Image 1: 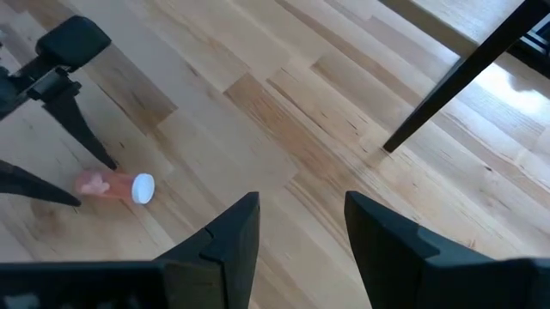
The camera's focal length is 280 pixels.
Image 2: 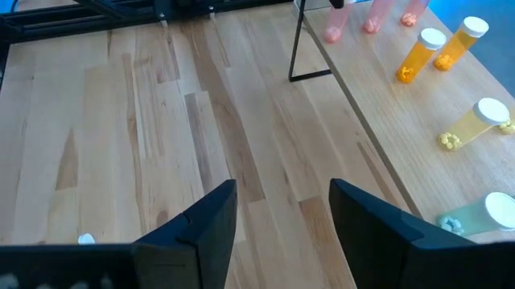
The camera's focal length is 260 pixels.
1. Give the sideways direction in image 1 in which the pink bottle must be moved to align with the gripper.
Right.
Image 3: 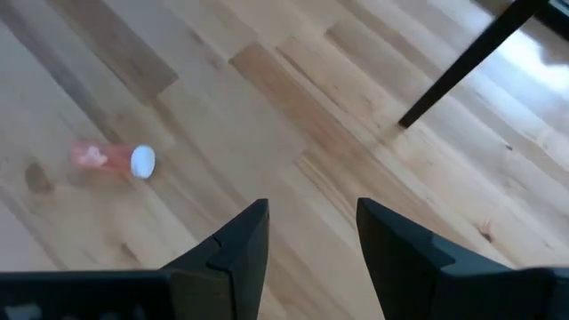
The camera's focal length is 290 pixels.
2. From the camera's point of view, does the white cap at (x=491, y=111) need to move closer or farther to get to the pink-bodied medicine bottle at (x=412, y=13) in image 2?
Farther.
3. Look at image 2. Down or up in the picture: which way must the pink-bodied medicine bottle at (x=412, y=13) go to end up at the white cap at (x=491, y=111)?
Down.
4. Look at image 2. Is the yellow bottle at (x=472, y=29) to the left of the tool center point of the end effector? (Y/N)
N.
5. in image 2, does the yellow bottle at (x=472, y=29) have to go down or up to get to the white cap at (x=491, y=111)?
Down.
